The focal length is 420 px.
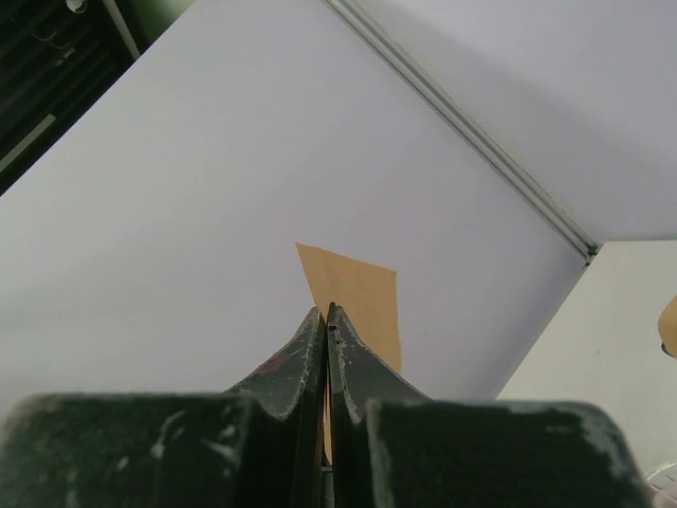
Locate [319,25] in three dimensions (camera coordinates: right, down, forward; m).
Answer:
(-0.036, -0.453, 0.806)

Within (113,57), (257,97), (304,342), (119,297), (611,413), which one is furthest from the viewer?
(113,57)

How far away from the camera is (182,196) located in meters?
0.755

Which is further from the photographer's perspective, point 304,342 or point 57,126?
point 57,126

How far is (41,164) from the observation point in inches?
27.81

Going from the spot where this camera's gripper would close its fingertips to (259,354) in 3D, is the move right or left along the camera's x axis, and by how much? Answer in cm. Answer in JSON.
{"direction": "left", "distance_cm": 14.6}

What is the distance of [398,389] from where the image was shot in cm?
7.7

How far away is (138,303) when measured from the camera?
2.432 feet

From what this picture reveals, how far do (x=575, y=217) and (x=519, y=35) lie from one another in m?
0.439

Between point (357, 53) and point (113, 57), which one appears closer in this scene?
point (357, 53)

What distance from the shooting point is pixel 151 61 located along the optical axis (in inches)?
29.23

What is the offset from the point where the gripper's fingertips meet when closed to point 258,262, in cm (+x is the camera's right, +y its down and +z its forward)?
(-14.7, -1.0, 63.6)

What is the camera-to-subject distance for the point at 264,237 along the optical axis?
2.584 ft

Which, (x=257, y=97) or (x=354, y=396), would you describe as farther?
(x=257, y=97)

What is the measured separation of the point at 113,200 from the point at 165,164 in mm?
110

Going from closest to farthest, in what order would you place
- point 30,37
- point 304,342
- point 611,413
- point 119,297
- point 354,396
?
point 354,396, point 304,342, point 611,413, point 119,297, point 30,37

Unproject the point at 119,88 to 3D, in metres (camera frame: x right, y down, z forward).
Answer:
(-0.391, -0.302, 0.732)

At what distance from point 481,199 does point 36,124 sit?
3944mm

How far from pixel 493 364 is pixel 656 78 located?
59.5cm

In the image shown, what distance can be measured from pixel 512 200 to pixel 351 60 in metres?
0.450

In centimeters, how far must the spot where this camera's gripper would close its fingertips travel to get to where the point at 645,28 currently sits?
58.8

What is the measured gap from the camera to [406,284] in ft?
2.797

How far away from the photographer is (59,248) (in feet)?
2.340

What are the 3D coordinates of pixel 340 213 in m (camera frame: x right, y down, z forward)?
(0.003, -0.087, 0.820)

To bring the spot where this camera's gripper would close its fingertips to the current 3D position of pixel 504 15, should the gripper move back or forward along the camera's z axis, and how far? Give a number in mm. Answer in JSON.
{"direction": "forward", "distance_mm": 457}

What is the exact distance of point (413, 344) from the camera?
33.77 inches

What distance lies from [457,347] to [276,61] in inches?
26.87
